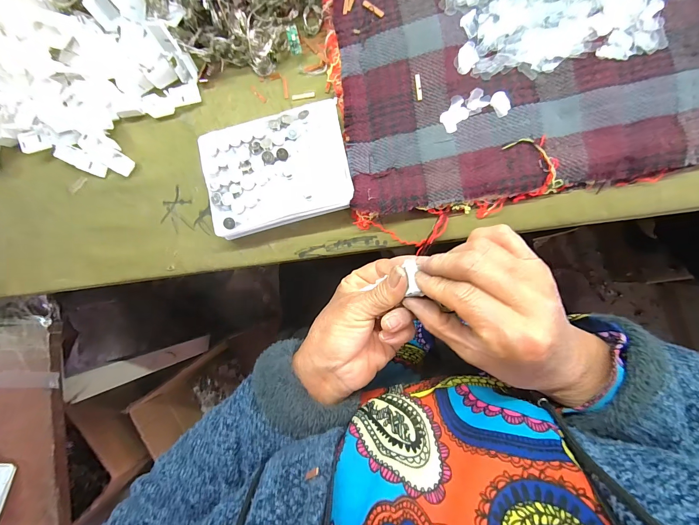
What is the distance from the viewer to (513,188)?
0.252 m

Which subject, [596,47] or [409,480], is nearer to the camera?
[409,480]

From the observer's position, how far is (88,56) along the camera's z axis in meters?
0.301

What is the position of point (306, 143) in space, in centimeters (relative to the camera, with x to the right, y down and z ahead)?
(-3.8, -10.6, 27.5)

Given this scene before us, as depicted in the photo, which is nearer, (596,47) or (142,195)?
(596,47)

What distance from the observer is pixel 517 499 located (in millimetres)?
173

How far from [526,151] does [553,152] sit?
2.1 cm

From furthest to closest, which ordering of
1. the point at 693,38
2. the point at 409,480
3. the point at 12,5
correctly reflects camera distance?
the point at 12,5 → the point at 693,38 → the point at 409,480

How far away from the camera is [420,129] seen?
26.3 cm

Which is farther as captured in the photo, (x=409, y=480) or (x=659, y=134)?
(x=659, y=134)

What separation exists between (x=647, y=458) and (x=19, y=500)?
612 mm

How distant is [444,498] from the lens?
18.7cm

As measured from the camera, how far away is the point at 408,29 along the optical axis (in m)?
0.265

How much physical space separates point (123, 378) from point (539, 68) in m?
0.718

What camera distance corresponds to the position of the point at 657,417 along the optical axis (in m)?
0.193

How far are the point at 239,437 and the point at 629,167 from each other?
37.7 cm

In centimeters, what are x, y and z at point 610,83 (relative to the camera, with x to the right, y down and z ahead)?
(20.1, -13.8, 23.9)

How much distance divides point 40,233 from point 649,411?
549 millimetres

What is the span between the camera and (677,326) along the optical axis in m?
0.891

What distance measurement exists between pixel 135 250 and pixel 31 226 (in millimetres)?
132

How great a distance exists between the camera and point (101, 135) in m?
0.310

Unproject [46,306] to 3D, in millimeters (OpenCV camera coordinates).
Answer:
(-368, 53, 378)

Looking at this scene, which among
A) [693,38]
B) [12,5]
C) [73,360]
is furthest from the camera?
[73,360]
